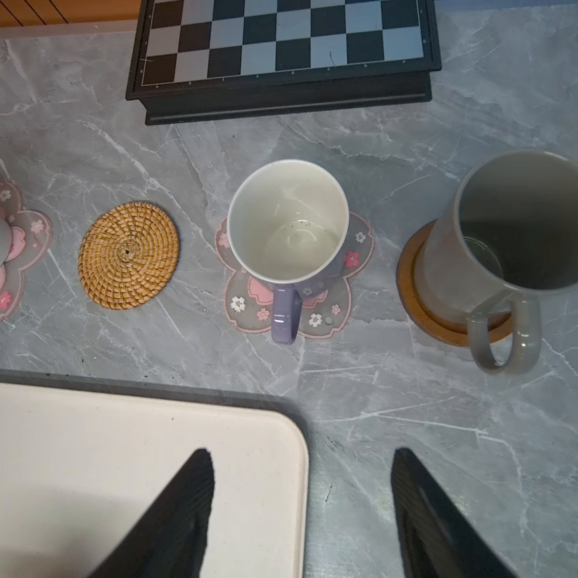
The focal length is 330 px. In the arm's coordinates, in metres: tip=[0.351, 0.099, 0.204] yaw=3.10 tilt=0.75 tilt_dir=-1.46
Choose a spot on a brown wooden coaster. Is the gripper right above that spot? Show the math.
Brown wooden coaster: at (410, 280)
Where the gripper would land: (329, 407)
Offset right in the image ≈ 0.074 m
Offset up in the image ≈ 0.099 m
Image right, in the arm's axes = (cos(yaw), sin(yaw)) = (cos(3.10), sin(3.10)) = (-0.999, 0.042)
Image up, in the arm's axes = (-sin(yaw), cos(yaw)) = (-0.042, -0.999)
Move = offset right × image right + offset up × image up = 0.074 × (-0.999, 0.042) + 0.099 × (-0.042, -0.999) = (-0.078, -0.096) m
New position = tip + move = (0.351, 0.099) + (-0.078, -0.096) = (0.273, 0.003) m
Length of the move = √((-0.078)² + (-0.096)²) = 0.124 m
Lined up (within 0.02 m)? 0.124 ≥ 0.02, so no
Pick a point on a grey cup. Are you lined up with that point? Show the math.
Grey cup: at (535, 225)
Where the gripper would land: (329, 407)
Offset right in the image ≈ 0.146 m
Offset up in the image ≈ 0.115 m
Image right, in the arm's axes = (cos(yaw), sin(yaw)) = (cos(3.10), sin(3.10)) = (-0.999, 0.042)
Image up, in the arm's axes = (-sin(yaw), cos(yaw)) = (-0.042, -0.999)
Move = offset right × image right + offset up × image up = 0.146 × (-0.999, 0.042) + 0.115 × (-0.042, -0.999) = (-0.151, -0.109) m
New position = tip + move = (0.351, 0.099) + (-0.151, -0.109) = (0.200, -0.010) m
Length of the move = √((-0.151)² + (-0.109)²) = 0.186 m
Lined up (within 0.02 m)? 0.186 ≥ 0.02, so no
